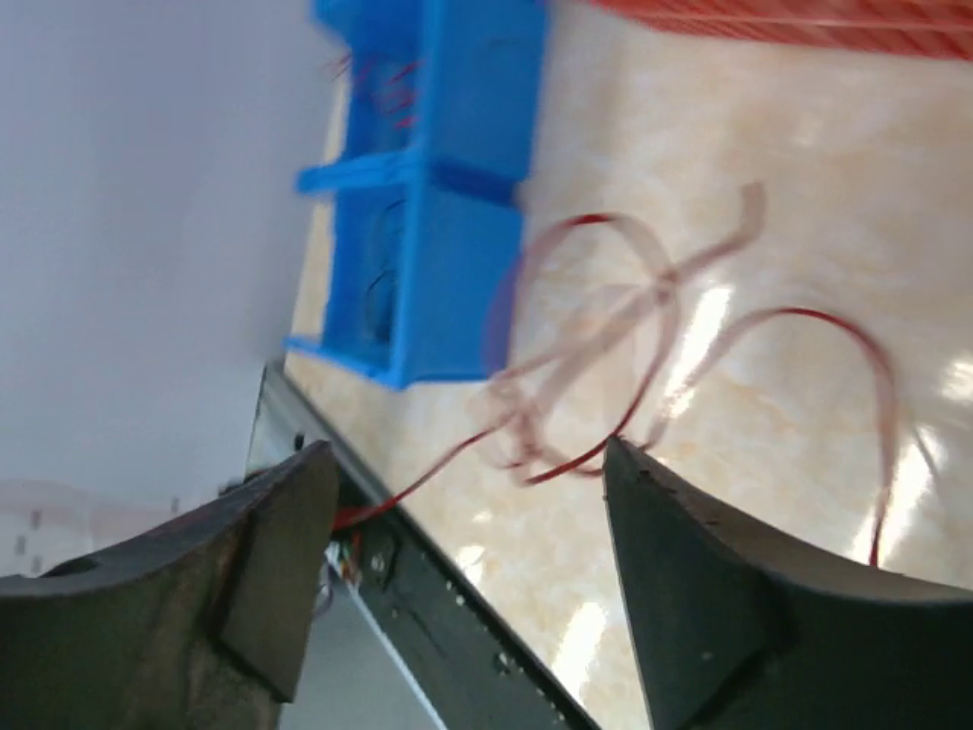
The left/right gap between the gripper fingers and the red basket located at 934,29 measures 17 centimeters to the right.
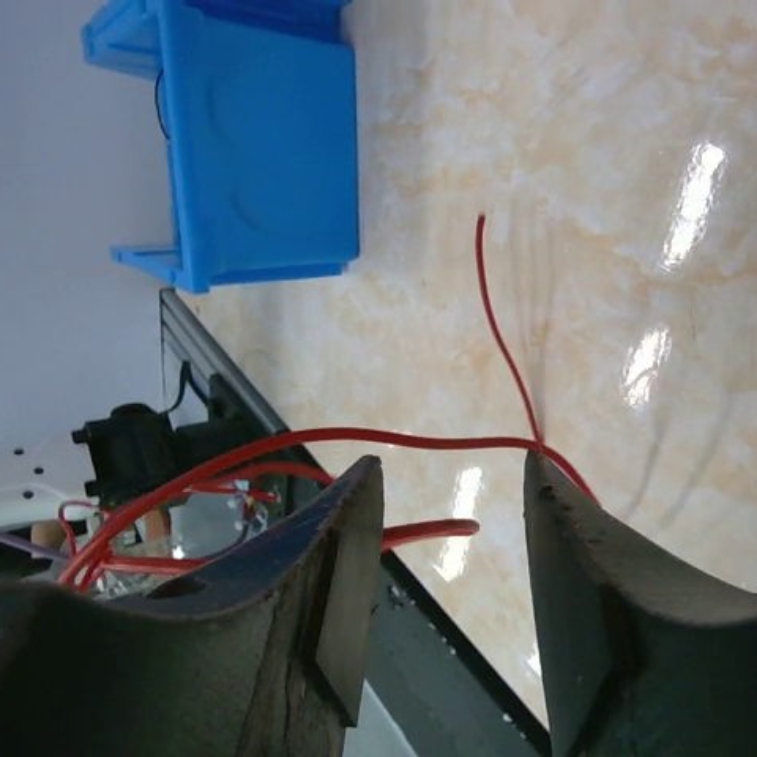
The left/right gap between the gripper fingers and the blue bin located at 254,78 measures 11 centimeters to the left.
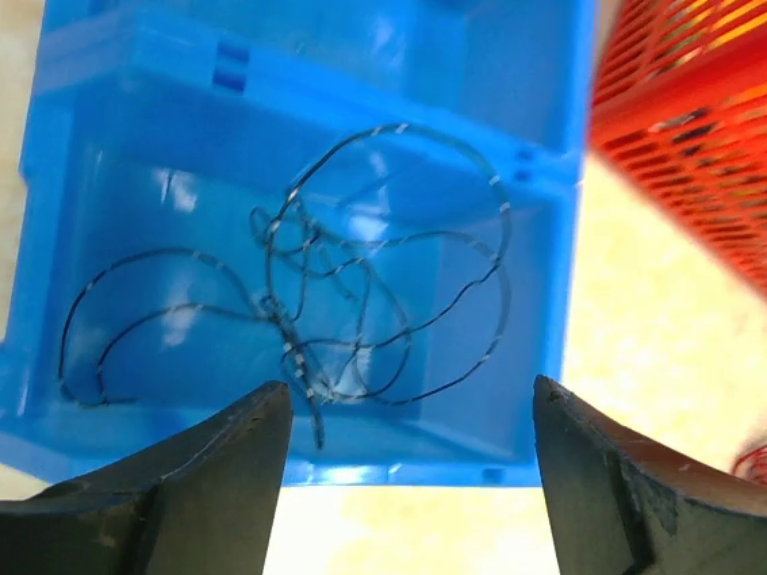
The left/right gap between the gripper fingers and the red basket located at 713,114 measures 19 centimeters to the right.
